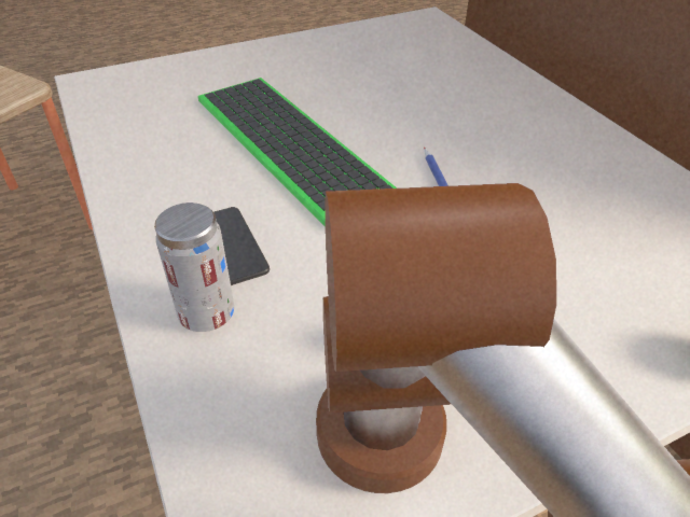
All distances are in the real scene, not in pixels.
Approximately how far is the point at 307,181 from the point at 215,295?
28.9 cm

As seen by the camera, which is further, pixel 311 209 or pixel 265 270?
pixel 311 209

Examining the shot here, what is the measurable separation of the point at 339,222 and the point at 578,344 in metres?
0.491

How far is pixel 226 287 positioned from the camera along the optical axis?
0.656 m

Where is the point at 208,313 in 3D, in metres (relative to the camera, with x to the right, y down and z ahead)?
(-0.152, 0.062, 0.653)

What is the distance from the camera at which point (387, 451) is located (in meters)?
0.534

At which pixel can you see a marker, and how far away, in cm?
(435, 169), 89.7 cm

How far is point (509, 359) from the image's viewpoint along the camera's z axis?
286mm

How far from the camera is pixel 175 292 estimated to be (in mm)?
635

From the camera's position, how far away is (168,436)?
0.582 metres

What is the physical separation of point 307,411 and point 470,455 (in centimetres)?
16.7

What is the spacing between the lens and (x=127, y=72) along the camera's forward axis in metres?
1.149

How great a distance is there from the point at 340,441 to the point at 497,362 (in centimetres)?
29.2

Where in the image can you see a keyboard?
(290, 143)

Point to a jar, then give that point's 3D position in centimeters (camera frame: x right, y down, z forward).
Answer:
(195, 266), at (-15.3, 0.8, 60.2)

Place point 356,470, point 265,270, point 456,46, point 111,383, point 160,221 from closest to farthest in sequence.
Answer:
point 356,470
point 160,221
point 265,270
point 456,46
point 111,383

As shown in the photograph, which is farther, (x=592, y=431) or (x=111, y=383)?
(x=111, y=383)

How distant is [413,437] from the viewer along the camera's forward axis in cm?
54.5

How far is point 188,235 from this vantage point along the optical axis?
1.911ft

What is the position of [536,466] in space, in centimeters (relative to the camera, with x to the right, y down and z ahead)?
(9.9, 10.8, 30.3)
